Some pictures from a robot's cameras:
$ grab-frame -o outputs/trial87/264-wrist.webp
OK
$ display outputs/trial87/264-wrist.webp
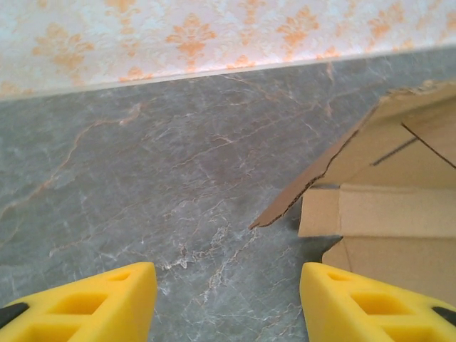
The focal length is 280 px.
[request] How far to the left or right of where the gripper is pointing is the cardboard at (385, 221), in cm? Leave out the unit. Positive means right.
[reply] +15.2
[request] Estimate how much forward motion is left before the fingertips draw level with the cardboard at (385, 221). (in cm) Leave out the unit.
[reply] 15.5
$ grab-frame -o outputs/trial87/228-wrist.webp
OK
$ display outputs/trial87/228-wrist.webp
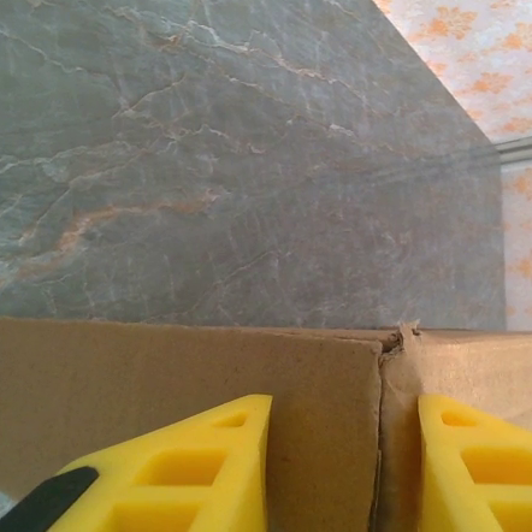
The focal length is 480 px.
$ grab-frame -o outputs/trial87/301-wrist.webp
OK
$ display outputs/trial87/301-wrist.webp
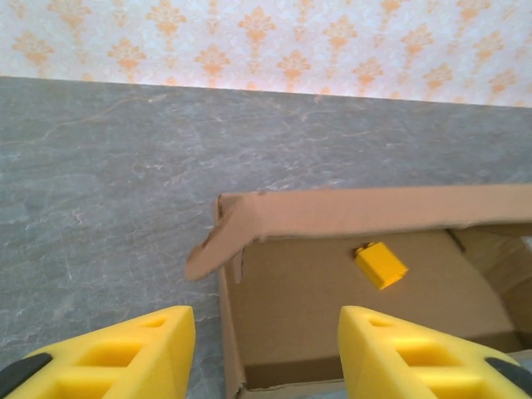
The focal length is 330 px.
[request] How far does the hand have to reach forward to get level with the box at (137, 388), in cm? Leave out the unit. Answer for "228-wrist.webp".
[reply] 2.0
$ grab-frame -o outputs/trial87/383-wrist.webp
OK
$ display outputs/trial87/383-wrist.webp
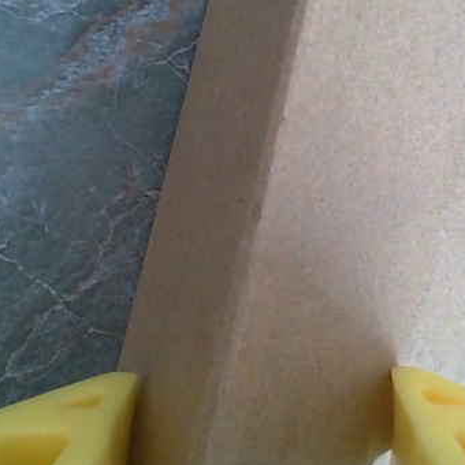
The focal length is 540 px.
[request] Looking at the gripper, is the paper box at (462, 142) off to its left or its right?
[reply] right
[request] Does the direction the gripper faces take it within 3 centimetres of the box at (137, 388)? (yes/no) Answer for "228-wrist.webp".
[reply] no
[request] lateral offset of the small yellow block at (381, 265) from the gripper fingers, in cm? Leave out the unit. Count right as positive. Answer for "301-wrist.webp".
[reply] +11.2
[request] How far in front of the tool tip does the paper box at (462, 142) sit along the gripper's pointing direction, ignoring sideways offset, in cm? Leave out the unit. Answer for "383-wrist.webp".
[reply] 2.6
